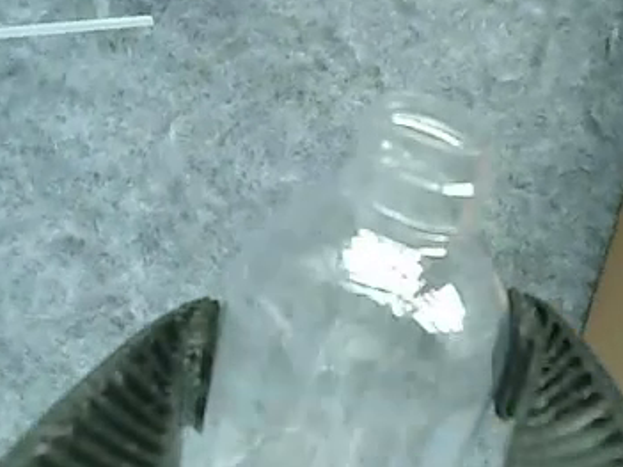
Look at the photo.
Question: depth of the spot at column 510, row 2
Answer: 0.241 m.

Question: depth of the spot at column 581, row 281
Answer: 0.236 m.

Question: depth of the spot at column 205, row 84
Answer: 0.236 m.

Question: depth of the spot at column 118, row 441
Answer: 0.097 m.

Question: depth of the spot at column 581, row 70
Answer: 0.240 m.

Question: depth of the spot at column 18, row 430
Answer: 0.228 m.

